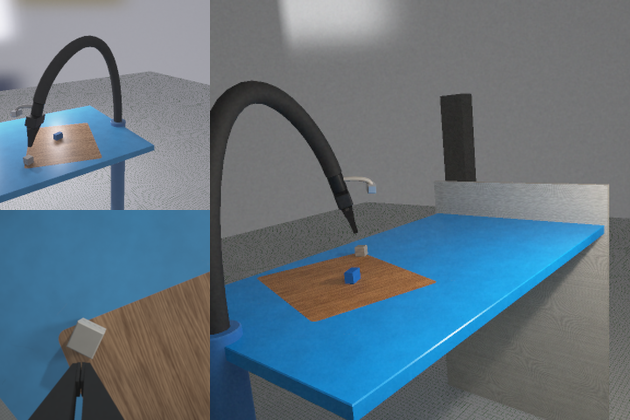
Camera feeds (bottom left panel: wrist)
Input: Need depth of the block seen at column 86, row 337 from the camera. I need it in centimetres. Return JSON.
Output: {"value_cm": 16.9}
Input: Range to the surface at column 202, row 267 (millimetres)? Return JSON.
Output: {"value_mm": 184}
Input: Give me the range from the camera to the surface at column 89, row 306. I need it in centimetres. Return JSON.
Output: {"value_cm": 19.6}
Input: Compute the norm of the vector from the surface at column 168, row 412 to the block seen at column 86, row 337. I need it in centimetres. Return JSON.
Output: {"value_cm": 13.3}
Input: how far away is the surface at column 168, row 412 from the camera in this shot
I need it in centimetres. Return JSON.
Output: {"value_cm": 20.2}
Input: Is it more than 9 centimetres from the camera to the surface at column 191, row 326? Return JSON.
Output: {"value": true}
